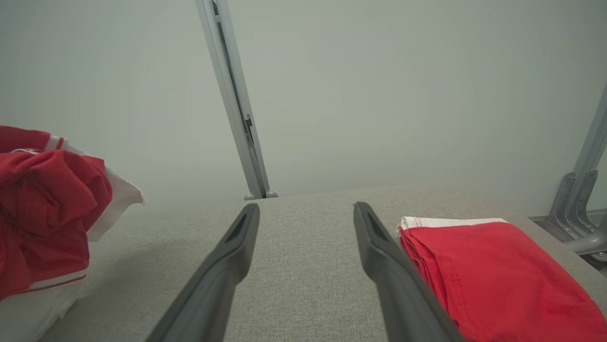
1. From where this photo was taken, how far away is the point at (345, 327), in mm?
224 mm
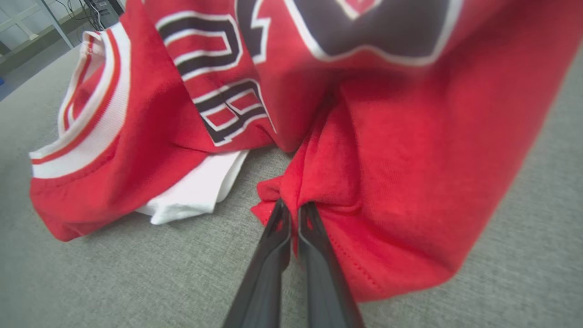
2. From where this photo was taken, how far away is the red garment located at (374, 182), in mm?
80 mm
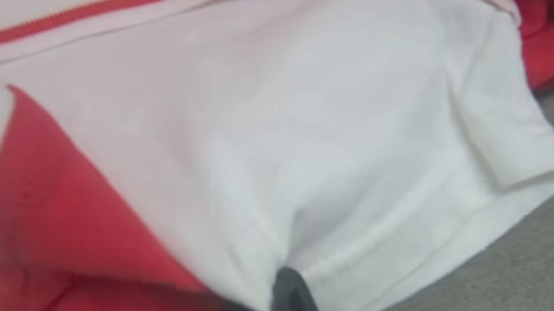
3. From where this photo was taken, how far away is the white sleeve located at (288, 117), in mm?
119 mm
